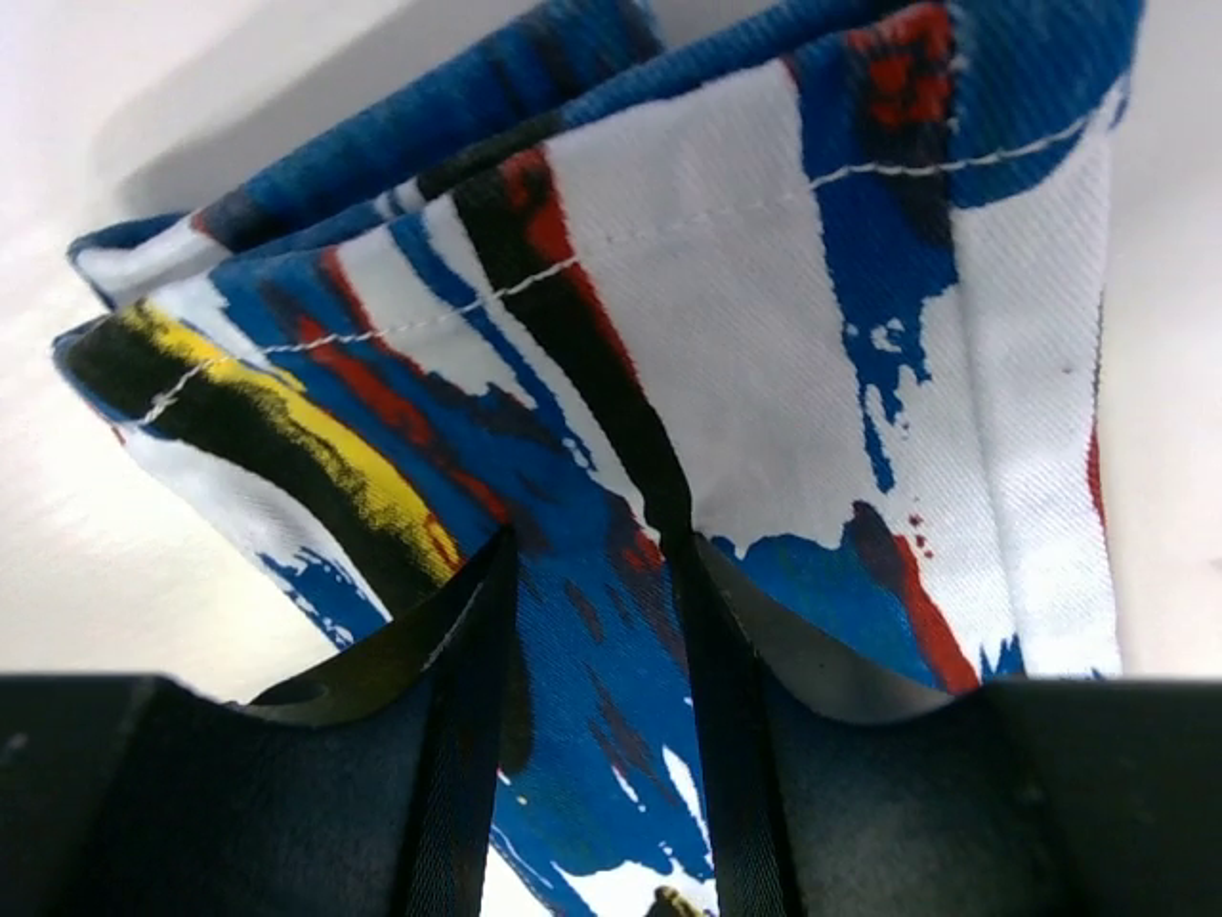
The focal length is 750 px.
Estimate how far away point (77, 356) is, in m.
0.133
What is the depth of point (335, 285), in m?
0.116
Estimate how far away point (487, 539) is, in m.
0.149
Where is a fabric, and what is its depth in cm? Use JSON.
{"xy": [757, 291], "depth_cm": 11.5}
